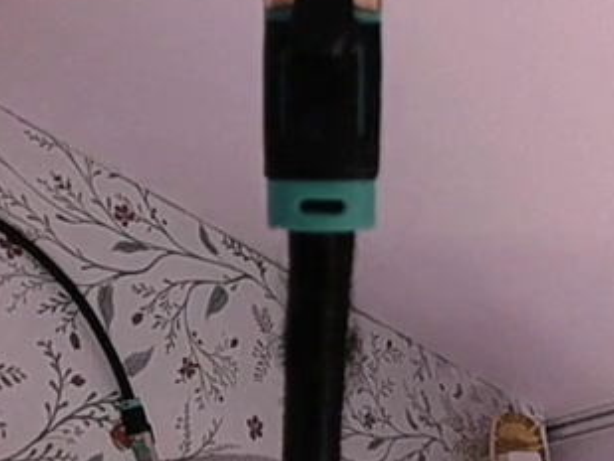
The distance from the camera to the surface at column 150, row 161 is 44.0 cm.
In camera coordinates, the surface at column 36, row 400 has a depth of 34.1 cm.
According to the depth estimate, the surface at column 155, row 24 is 34.1 cm from the camera.
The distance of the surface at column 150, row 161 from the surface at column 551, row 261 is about 33.9 cm.
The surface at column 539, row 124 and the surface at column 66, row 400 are 32.8 cm apart.
